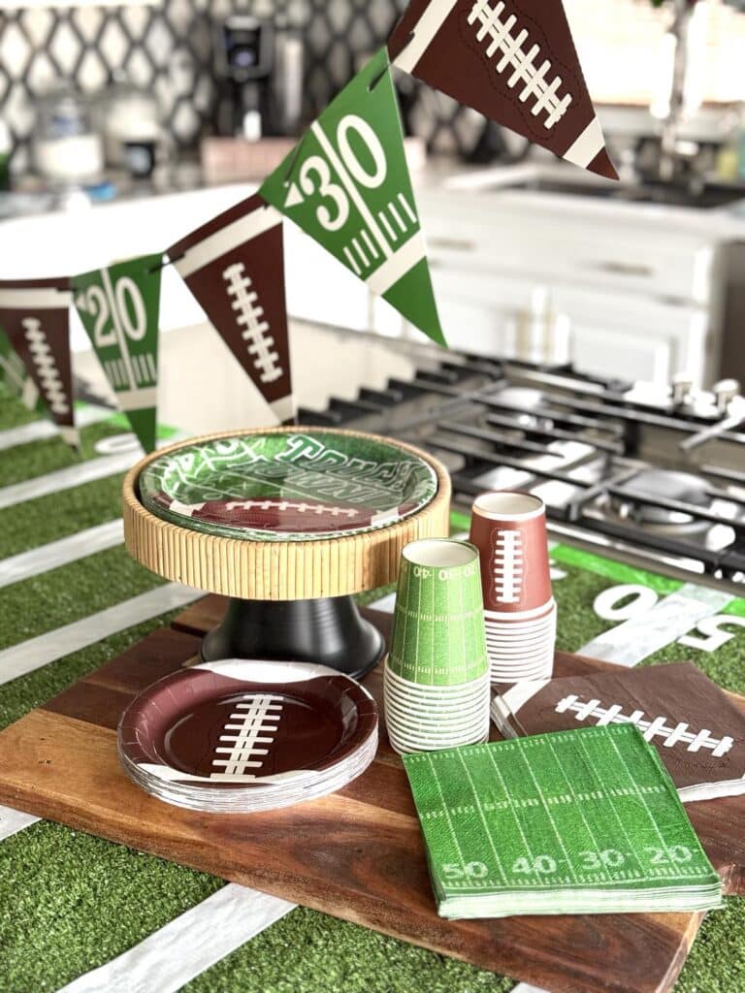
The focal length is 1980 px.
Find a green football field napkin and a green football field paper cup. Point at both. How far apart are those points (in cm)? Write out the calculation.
Green football field napkin: pixel (559, 828), depth ≈ 128.4 cm
Green football field paper cup: pixel (439, 615), depth ≈ 133.0 cm
Difference across the image ≈ 15.6 cm
Depth difference = 133.0 - 128.4 = 4.6 cm
Straight-line distance = √(difference across the image² + depth difference²) = √(15.6² + 4.6²) = 16.3 cm
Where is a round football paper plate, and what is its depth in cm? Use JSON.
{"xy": [288, 487], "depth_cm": 150.0}
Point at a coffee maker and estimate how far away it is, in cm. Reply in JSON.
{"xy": [257, 77], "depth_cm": 432.4}
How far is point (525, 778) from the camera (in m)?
1.332
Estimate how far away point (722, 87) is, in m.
4.157
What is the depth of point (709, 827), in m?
1.313
